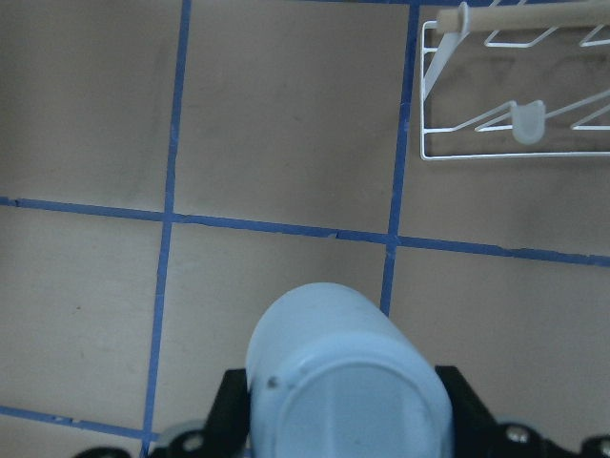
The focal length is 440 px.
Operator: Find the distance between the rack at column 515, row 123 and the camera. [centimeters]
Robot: roughly 28.3 centimeters
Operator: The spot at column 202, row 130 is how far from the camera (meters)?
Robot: roughly 0.470 meters
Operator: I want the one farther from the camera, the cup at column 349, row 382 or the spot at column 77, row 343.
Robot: the spot at column 77, row 343
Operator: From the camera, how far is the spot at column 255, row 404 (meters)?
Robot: roughly 0.135 meters
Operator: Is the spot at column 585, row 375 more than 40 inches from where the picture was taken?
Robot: no
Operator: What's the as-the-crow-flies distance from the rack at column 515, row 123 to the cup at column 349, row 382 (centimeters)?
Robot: roughly 22.4 centimeters
